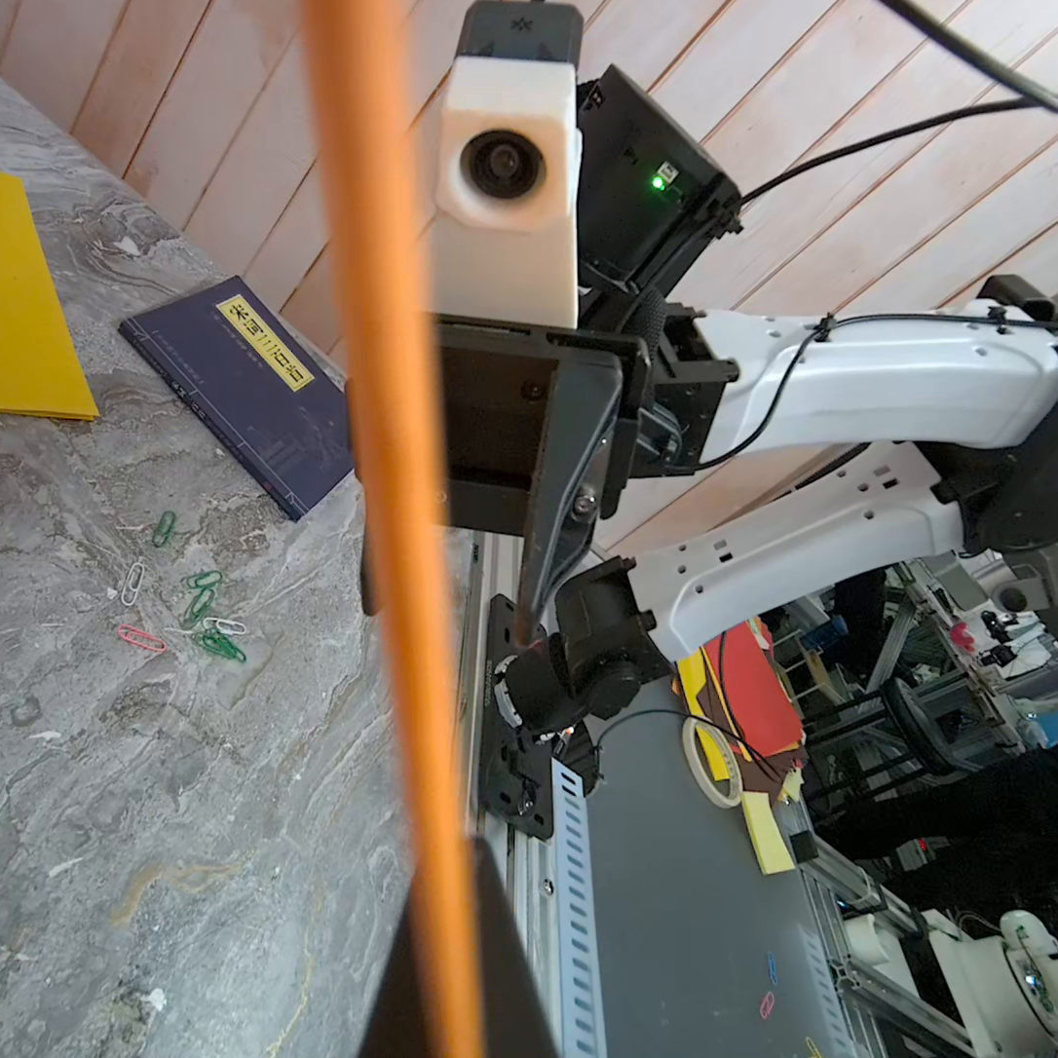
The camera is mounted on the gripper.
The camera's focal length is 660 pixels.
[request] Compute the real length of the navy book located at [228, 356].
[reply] Approximately 0.179 m
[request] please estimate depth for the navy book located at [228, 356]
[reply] Approximately 0.511 m
